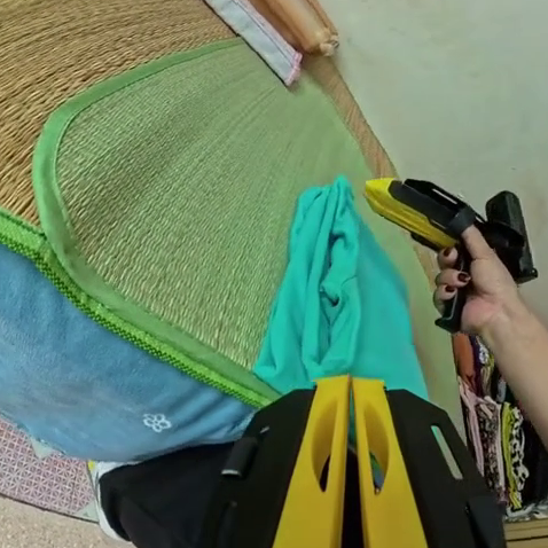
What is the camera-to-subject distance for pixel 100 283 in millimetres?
237

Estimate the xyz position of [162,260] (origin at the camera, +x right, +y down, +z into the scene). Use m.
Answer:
(-0.100, -0.016, 0.294)

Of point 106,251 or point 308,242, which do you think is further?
point 308,242

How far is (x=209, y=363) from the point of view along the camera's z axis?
11.09 inches

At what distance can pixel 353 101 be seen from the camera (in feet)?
4.242

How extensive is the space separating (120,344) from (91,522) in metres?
0.833

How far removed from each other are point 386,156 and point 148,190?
4.471 feet

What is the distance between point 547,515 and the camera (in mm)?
1198

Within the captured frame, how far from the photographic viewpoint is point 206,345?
0.951 ft

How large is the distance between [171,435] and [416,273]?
3.609 ft

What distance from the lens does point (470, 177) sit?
1401mm

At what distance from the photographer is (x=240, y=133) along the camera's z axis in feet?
1.631

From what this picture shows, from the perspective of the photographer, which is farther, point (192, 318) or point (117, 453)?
point (117, 453)

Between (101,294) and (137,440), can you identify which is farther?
(137,440)

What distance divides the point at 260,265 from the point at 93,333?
22.1cm

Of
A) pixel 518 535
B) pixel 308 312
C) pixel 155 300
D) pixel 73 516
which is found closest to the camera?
pixel 155 300

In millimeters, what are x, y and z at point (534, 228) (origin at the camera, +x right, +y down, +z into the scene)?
(1384, -371, 1442)

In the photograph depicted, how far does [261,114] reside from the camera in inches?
23.04

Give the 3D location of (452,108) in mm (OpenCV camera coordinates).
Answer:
(692, -778, 1221)

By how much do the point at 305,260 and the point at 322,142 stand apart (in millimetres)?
493

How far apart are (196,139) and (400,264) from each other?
79.8cm

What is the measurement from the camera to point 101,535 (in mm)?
657

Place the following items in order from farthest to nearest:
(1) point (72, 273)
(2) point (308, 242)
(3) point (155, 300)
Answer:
(2) point (308, 242) → (3) point (155, 300) → (1) point (72, 273)
